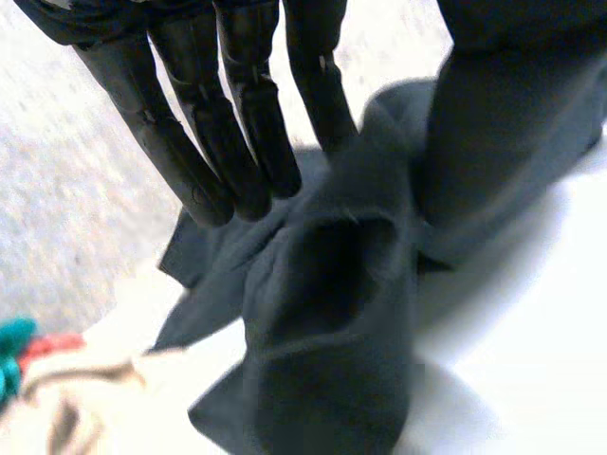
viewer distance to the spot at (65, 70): 529 millimetres
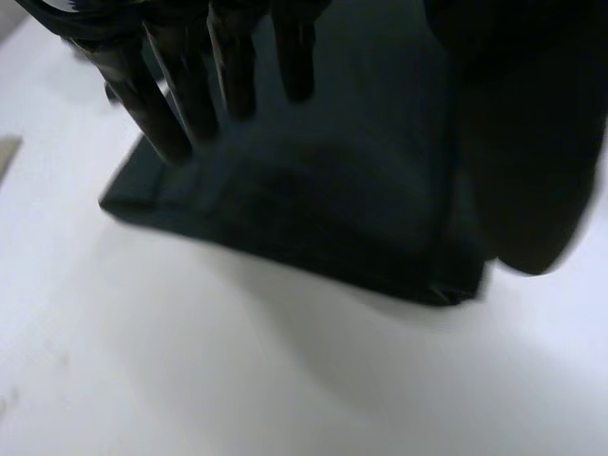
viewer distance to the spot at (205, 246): 228 millimetres
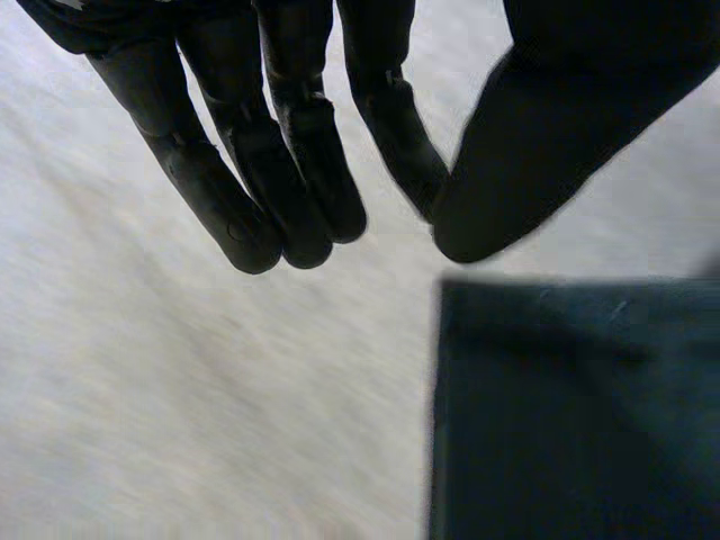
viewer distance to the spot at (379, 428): 643 millimetres
